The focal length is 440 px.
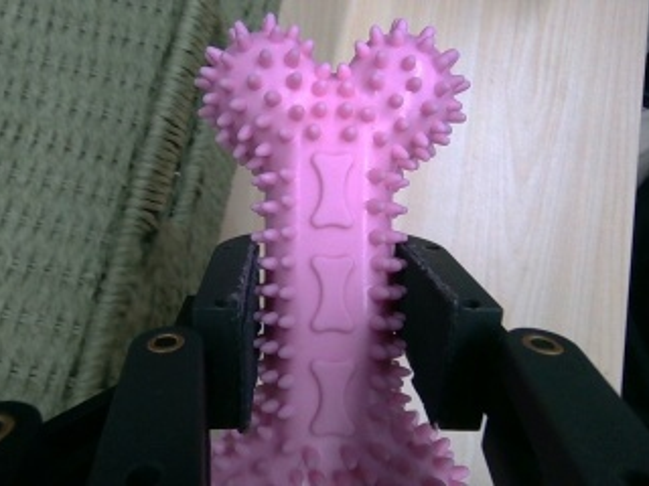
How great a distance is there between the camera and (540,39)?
0.289m

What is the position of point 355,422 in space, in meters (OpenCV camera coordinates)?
(0.005, 0.029, 0.073)

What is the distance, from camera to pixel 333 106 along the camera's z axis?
75mm

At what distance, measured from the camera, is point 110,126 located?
0.252 m

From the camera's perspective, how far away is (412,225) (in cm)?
26.4

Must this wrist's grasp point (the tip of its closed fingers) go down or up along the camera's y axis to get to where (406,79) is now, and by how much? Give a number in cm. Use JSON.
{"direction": "up", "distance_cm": 3.6}

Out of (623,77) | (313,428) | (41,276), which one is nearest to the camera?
(313,428)

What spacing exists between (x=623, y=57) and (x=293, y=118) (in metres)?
0.306

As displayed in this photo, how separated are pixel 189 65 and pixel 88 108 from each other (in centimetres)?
14.4

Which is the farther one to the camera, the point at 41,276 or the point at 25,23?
the point at 25,23

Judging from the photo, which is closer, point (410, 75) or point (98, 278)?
point (410, 75)

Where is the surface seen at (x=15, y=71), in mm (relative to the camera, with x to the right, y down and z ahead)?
(-189, -105, 252)

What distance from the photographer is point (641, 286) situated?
337 millimetres

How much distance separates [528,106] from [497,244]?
89 millimetres

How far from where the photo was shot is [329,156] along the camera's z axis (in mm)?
75

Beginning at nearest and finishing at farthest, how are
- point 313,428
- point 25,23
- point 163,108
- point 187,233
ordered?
1. point 313,428
2. point 163,108
3. point 187,233
4. point 25,23

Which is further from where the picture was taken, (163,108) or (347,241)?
(163,108)

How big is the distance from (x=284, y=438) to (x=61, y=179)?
238 mm

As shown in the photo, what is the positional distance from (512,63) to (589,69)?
0.048 m

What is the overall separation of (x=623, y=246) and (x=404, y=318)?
253 mm

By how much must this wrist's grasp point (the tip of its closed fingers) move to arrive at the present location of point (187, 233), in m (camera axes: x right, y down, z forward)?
(-0.060, -0.012, 0.073)

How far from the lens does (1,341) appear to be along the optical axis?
229mm

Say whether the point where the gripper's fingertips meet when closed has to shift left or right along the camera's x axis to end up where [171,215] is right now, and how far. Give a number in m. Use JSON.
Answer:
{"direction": "left", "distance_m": 0.059}

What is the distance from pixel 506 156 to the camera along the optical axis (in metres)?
0.275

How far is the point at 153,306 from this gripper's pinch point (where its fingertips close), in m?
0.081

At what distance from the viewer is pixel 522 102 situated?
281 mm

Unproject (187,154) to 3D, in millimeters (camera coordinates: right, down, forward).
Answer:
(-54, -35, 169)
